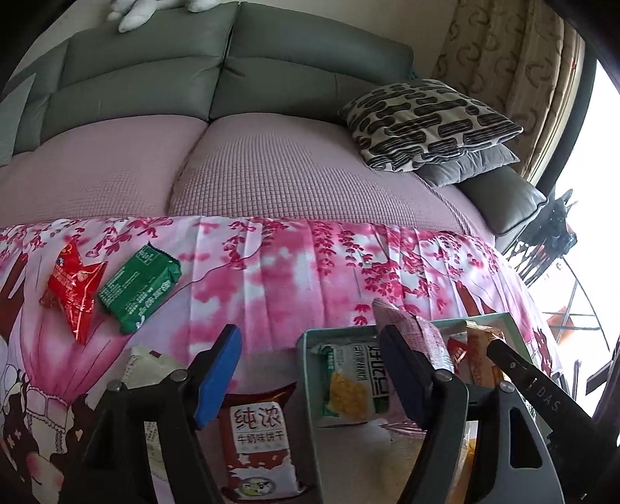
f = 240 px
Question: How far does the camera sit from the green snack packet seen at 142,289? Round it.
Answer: 6 in

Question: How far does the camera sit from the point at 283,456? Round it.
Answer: 4 in

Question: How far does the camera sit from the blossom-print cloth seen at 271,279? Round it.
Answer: 8 in

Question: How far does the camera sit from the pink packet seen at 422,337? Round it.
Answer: 5 in

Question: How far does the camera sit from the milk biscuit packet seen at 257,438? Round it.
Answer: 4 in

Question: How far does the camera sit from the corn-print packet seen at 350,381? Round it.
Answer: 6 in

